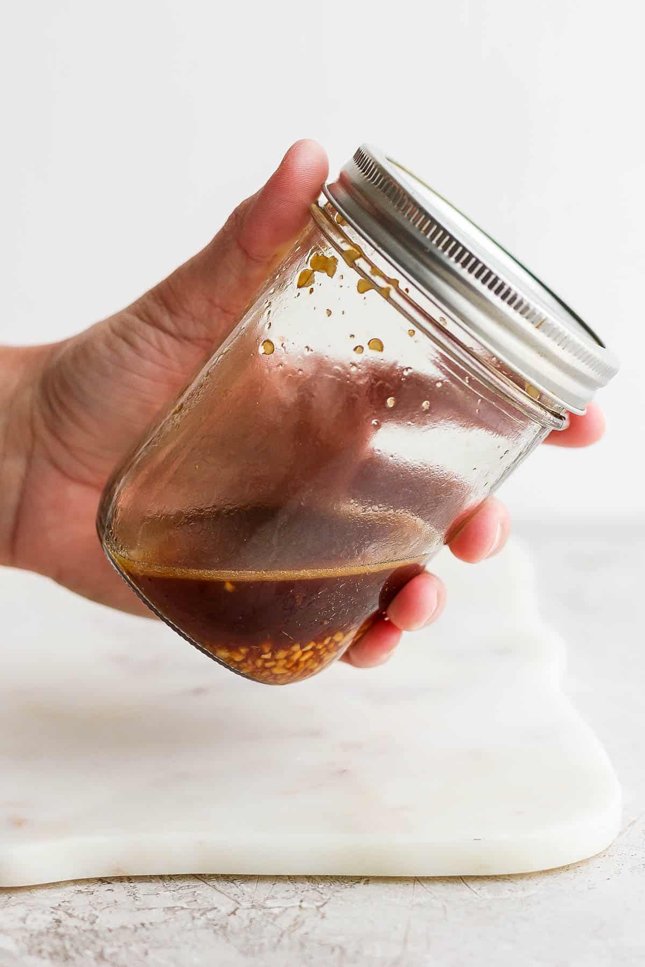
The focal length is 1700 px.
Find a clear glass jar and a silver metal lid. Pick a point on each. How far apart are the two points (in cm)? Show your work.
Clear glass jar: at (318, 459), depth ≈ 44.4 cm
Silver metal lid: at (472, 279), depth ≈ 42.3 cm
Offset across the image ≈ 5.9 cm
Depth offset = 44.4 - 42.3 = 2.1 cm
Total distance = √(offset across the image² + depth offset²) = √(5.9² + 2.1²) = 6.3 cm
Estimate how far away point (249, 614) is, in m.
0.453
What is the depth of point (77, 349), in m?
0.566
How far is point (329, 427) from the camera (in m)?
0.445
